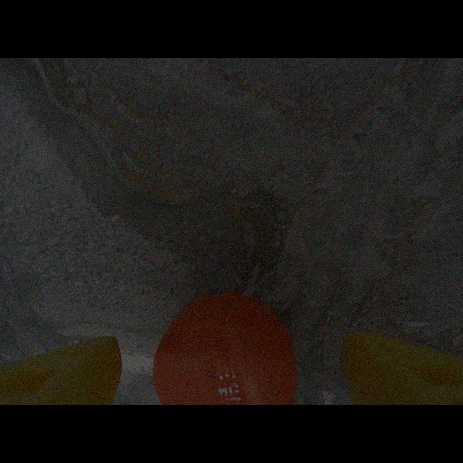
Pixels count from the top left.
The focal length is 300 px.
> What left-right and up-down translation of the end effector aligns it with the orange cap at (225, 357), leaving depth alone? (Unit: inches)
Left: 0.1 inches / down: 0.3 inches
